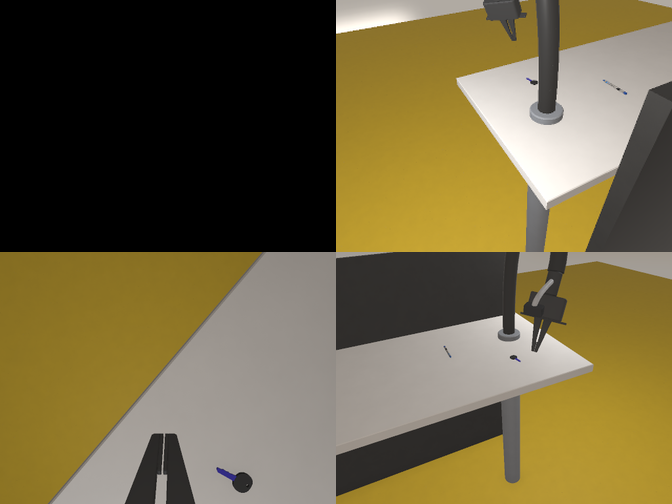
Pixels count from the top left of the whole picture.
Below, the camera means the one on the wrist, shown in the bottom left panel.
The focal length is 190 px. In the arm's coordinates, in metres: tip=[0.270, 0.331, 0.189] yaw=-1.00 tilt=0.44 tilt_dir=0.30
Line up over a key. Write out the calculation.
Key: at (238, 480)
Going straight down, the gripper lands at: (158, 406)
Gap right in the image ≈ 0.100 m
Gap up in the image ≈ -0.094 m
Image right, in the arm's axes = (cos(yaw), sin(yaw)) = (cos(-1.00), sin(-1.00)) = (0.540, -0.841)
Image up, in the arm's axes = (-sin(yaw), cos(yaw)) = (0.841, 0.540)
Move = gap right × image right + gap up × image up = 0.100 × (0.540, -0.841) + (-0.094) × (0.841, 0.540) = (-0.025, -0.135) m
New position = tip + move = (0.270, 0.331) + (-0.025, -0.135) = (0.245, 0.196) m
Length of the move = √((-0.025)² + (-0.135)²) = 0.137 m
Lined up before the move (within 0.02 m)? 0.137 ≥ 0.02, so no
